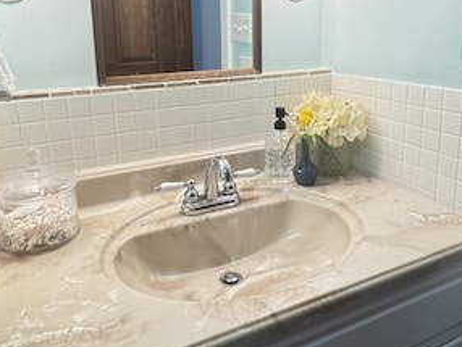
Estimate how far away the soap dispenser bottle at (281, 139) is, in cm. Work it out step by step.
Endpoints: (280, 106), (279, 182)
True span: about 21.3 cm
Span in the image = sqrt((280 - 279)^2 + (182 - 106)^2) = 76 px
Focal length: about 410 px
Distance = focal length * true span / span in the image = 410 * 21.3 / 76 = 114.9 cm
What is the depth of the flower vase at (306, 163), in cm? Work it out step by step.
Endpoints: (307, 139), (300, 186)
True span: about 12.7 cm
Span in the image = sqrt((307 - 300)^2 + (186 - 139)^2) = 48 px
Distance = focal length * true span / span in the image = 410 * 12.7 / 48 = 108.5 cm
